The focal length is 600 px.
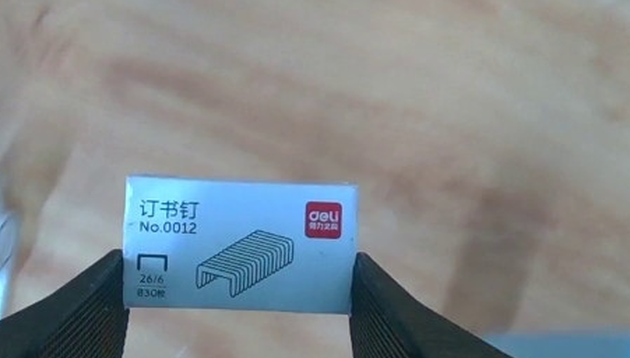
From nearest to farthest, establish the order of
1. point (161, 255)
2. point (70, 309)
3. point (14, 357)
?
point (14, 357) → point (70, 309) → point (161, 255)

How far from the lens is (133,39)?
0.861ft

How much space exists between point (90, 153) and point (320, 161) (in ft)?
0.338

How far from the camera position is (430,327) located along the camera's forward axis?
9.8cm

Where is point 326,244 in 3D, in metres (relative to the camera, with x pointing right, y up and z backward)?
(0.002, -0.015, -0.141)

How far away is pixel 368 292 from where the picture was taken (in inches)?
4.70

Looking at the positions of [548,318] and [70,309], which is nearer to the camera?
[70,309]

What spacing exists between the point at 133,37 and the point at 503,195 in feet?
0.589

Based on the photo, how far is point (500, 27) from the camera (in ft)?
0.904

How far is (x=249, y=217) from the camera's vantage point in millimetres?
139

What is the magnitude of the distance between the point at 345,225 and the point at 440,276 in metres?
0.145

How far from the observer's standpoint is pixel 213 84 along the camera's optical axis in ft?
0.871

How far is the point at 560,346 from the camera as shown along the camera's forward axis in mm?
278

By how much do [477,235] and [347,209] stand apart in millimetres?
150

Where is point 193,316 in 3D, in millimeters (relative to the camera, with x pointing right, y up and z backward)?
(-55, -62, -265)

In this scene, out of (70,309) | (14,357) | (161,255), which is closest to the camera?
(14,357)

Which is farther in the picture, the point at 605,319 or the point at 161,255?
the point at 605,319

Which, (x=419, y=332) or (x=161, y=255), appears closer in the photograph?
(x=419, y=332)

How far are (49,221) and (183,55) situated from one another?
9.6 centimetres

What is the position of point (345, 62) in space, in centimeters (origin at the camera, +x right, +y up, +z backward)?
(1.3, 5.2, -27.0)

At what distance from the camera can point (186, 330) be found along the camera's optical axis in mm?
265

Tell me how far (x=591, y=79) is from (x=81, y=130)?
229mm

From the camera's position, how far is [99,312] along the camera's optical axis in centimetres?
11.2
